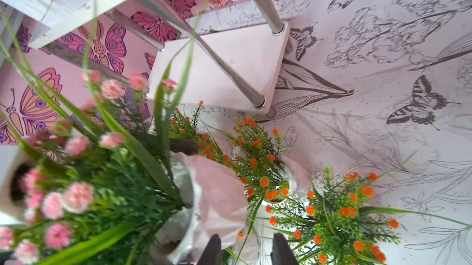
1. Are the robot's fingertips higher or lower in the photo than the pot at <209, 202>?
Lower
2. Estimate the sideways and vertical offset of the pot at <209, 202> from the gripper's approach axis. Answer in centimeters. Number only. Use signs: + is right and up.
(-2.9, -2.5)
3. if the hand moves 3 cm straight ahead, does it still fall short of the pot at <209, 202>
Yes
